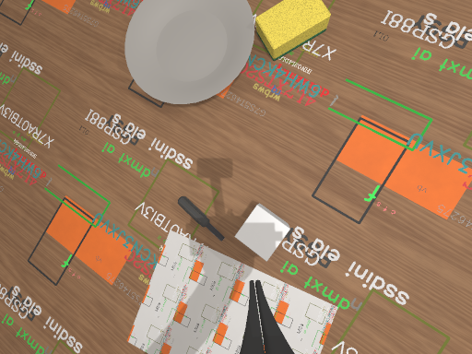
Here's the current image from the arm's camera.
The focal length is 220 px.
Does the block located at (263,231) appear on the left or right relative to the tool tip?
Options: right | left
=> right
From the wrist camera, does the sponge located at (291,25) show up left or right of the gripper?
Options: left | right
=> right
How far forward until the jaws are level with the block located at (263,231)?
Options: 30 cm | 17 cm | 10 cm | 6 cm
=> 17 cm
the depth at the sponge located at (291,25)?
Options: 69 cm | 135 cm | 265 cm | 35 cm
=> 35 cm
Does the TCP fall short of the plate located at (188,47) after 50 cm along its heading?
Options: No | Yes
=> No
